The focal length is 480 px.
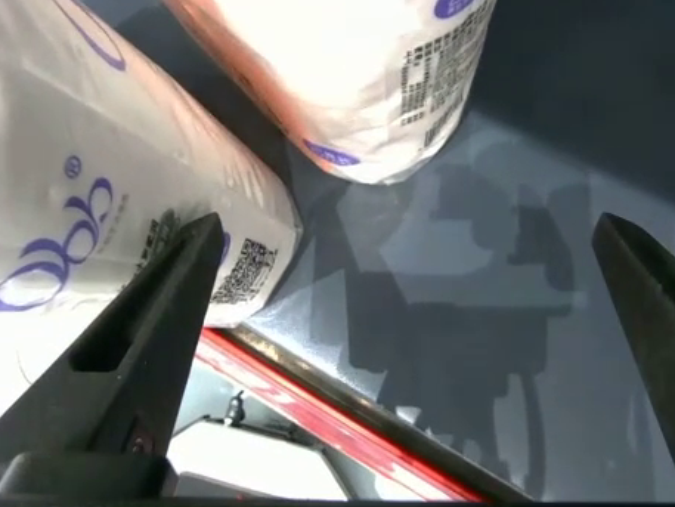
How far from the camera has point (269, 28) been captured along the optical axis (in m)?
0.120

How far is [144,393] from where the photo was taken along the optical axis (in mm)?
83

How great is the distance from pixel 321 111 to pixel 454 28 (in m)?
0.051

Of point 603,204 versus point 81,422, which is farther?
point 603,204

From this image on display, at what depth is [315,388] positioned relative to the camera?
0.208 metres

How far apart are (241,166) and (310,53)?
47mm

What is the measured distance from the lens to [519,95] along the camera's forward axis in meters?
0.217

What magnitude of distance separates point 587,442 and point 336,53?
0.570 feet

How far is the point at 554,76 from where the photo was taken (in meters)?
0.216

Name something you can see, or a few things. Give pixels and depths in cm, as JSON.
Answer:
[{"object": "pack", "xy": [74, 203], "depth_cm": 9.4}]

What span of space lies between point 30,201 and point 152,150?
29mm

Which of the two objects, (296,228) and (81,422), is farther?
(296,228)

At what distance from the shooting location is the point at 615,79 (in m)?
0.212

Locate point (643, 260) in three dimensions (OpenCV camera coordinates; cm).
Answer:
(6.4, 0.2, 9.6)

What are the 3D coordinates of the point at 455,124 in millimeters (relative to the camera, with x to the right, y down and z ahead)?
(52, -57, 209)

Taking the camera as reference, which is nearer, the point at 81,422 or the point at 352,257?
the point at 81,422

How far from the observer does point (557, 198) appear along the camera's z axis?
0.206 m

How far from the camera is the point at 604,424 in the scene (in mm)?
187
